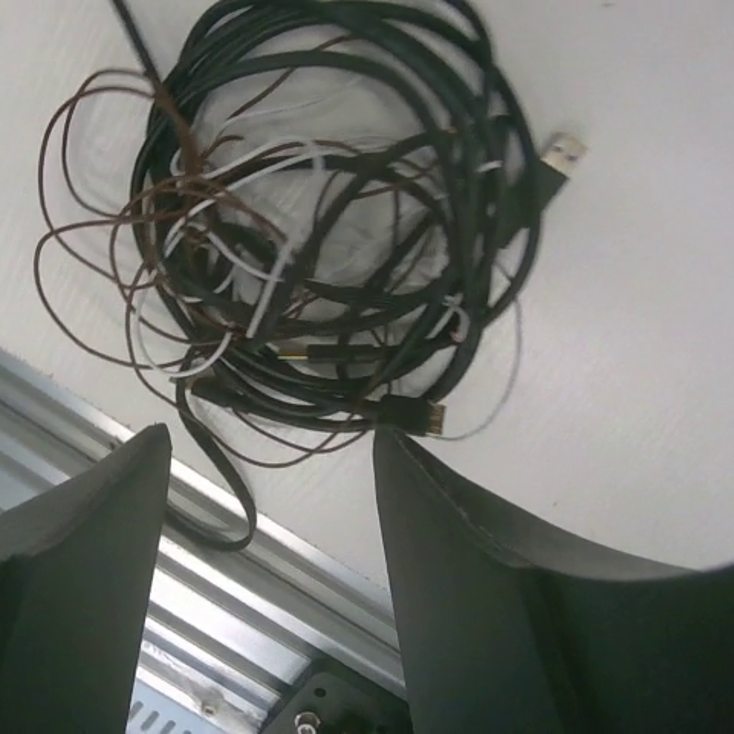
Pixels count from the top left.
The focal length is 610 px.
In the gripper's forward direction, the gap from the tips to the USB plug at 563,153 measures 151 millimetres.
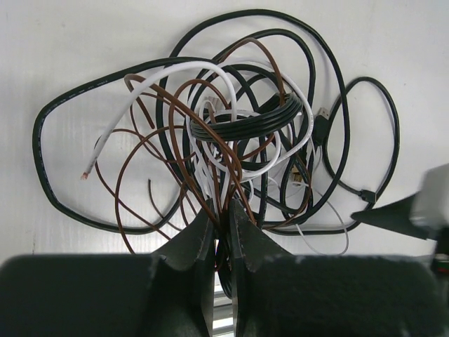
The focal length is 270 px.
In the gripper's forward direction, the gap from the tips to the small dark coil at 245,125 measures 13 millimetres.
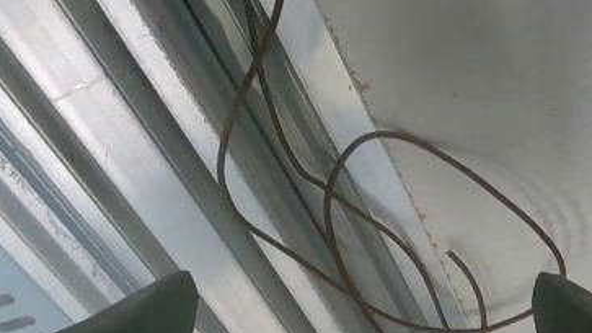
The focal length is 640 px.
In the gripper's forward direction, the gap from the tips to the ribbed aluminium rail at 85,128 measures 50 millimetres.
